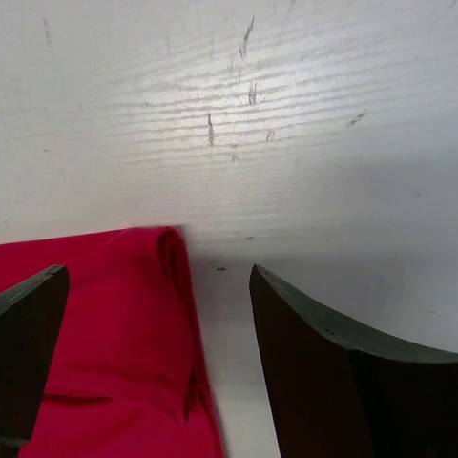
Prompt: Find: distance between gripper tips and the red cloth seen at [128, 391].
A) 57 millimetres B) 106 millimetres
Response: B

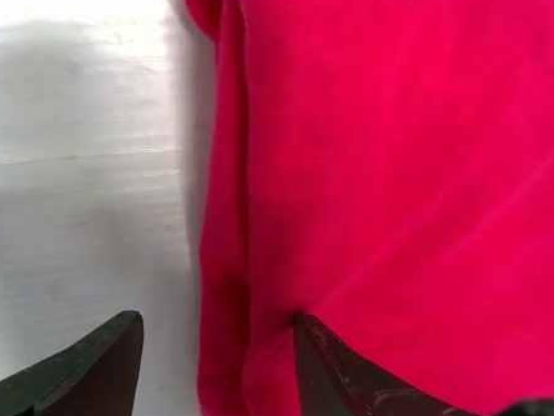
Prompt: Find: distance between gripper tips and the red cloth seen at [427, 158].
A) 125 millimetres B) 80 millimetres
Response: B

